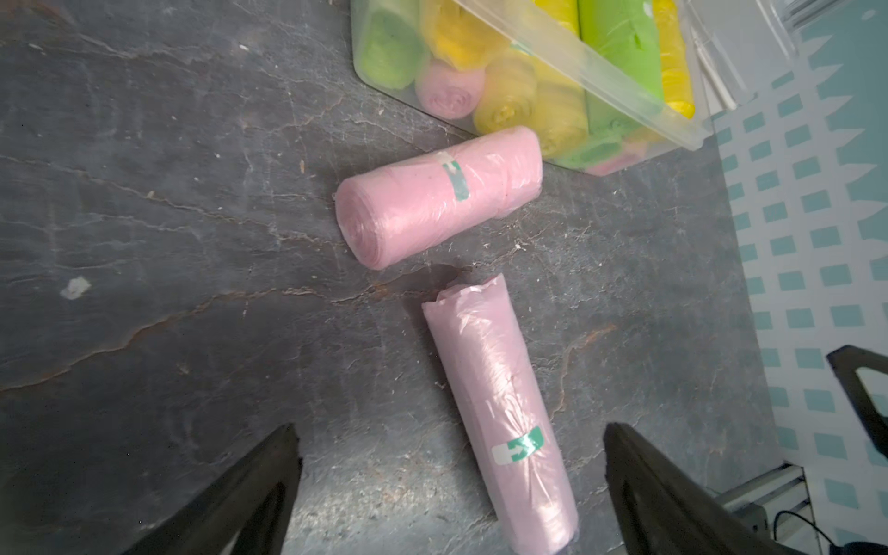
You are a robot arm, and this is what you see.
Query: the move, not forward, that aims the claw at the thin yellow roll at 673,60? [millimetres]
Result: Adjust 177 mm to the right and 115 mm up.
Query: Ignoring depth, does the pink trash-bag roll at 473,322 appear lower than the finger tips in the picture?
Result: No.
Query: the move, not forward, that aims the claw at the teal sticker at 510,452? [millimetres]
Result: Adjust 32 mm to the right and 63 mm down.
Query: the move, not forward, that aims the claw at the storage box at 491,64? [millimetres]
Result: Adjust 25 mm to the right and 106 mm up.
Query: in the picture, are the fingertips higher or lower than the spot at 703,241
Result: The fingertips are lower in the picture.
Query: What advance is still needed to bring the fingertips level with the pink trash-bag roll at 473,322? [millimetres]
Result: Roughly 71 mm ahead of the tips.
